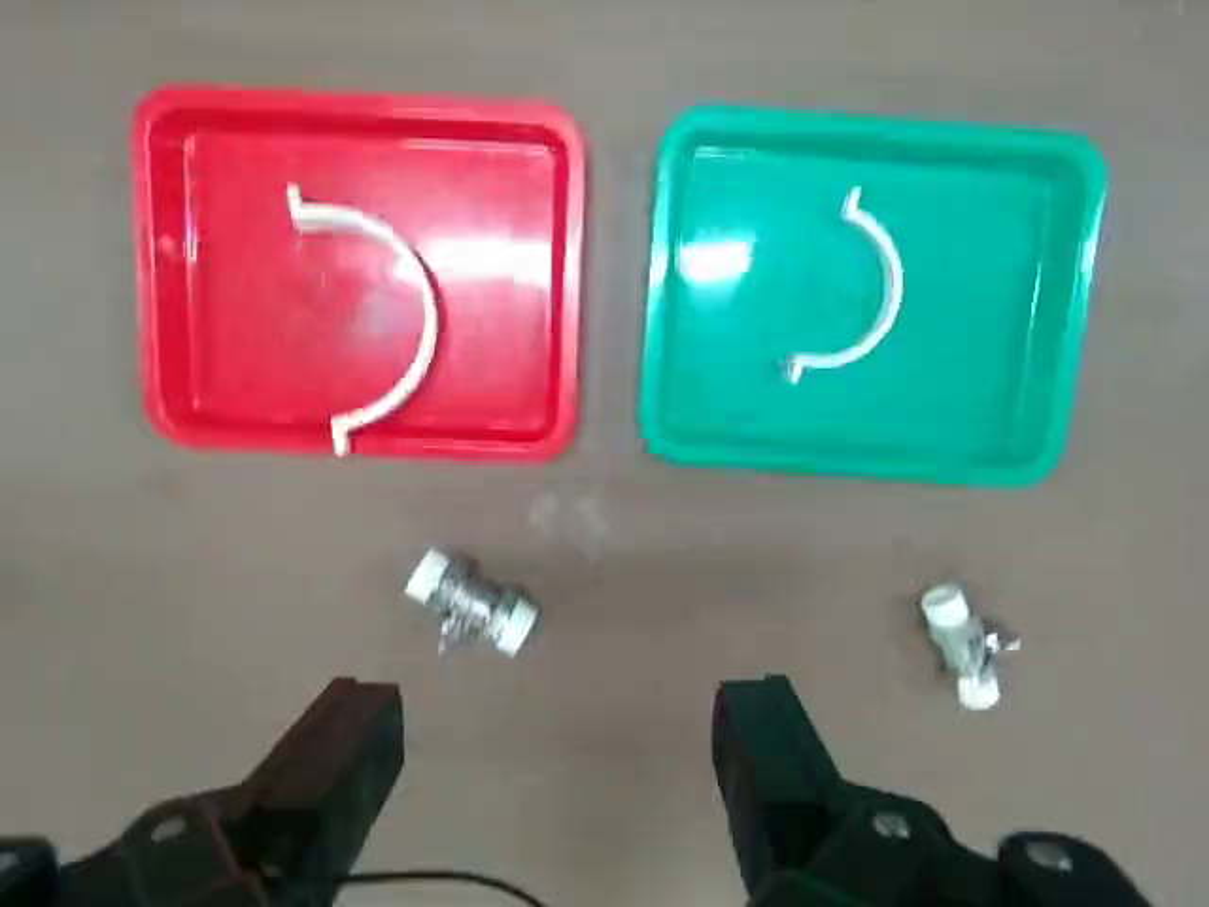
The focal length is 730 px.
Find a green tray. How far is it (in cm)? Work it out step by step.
Location: (790, 216)
Edge pixels: (650, 281), (1085, 313)
Size in the image = sqrt((1085 - 650)^2 + (313 - 281)^2) = 436 px
Physical size ≈ 33.0 cm
Depth = focal length * physical size / size in the image = 730 * 33.0 / 436 = 55.3 cm
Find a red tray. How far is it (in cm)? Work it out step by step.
Location: (278, 325)
Edge pixels: (139, 265), (579, 283)
Size in the image = sqrt((579 - 139)^2 + (283 - 265)^2) = 440 px
Physical size ≈ 33.1 cm
Depth = focal length * physical size / size in the image = 730 * 33.1 / 440 = 54.9 cm
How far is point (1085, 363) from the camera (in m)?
0.581
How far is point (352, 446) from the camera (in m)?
0.572
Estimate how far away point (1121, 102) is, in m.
0.550
